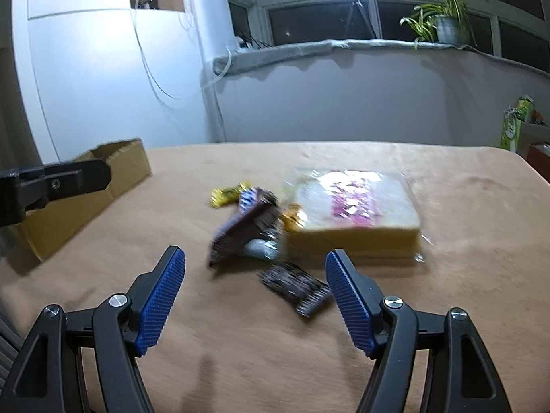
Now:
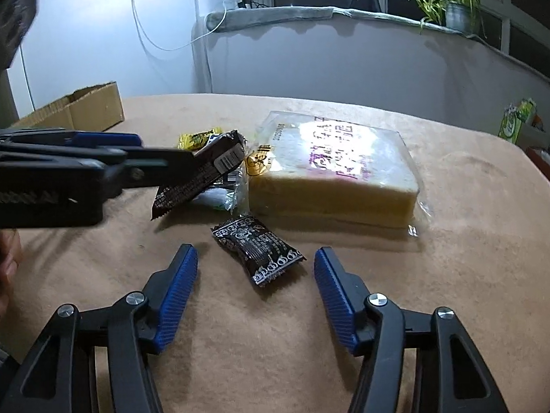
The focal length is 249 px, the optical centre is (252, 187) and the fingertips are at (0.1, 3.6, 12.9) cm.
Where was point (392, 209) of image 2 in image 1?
[401, 243]
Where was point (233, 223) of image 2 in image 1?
[275, 269]
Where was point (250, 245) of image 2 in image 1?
[291, 285]
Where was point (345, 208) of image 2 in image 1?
[363, 247]
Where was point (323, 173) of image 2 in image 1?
[343, 222]
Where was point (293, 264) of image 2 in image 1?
[327, 296]
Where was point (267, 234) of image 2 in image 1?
[304, 275]
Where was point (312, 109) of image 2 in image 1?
[326, 152]
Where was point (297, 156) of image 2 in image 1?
[322, 210]
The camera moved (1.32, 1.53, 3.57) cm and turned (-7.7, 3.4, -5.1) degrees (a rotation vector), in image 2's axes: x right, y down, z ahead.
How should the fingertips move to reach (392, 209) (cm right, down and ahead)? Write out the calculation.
Match in image 1: (401, 243)
Lens distortion: too large to triangulate
Depth by eye ~ 12.8 cm
Right of the camera ~ 8.1 cm
Down from the camera ~ 1.2 cm
From the fingertips = (right, down, depth) - fingertips = (8.1, 1.2, 12.8) - (0.1, 3.6, 12.9) = (8.0, -2.4, -0.1) cm
Between the fingers? no
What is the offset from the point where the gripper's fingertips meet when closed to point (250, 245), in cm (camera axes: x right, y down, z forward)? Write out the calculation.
Match in image 1: (291, 285)
Lens distortion: too large to triangulate
Depth by eye ~ 12.5 cm
Right of the camera = (x - centre x) * depth / focal length = (250 - 252) * 12.5 / 249 = -0.1 cm
Down from the camera = (y - centre y) * depth / focal length = (245 - 187) * 12.5 / 249 = 2.9 cm
From the fingertips = (right, down, depth) - fingertips = (-0.1, 2.9, 12.5) - (0.1, 3.6, 12.9) = (-0.2, -0.7, -0.4) cm
Between the fingers? yes
